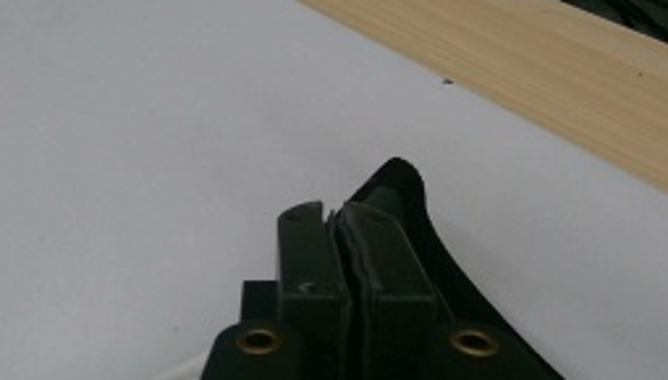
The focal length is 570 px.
Camera-to-point at (404, 129) range? Report lengths in cm. Just the number.
19.8
How do the point at (370, 19) and the point at (538, 210) compare, which is closer to the camera?
point at (538, 210)
What distance separates the point at (113, 292) from the camera? Report lengths in cm. Just the number.
15.9
Find the distance between the point at (197, 321) and the point at (370, 19). Report lengths in cm. Just the number.
17.5
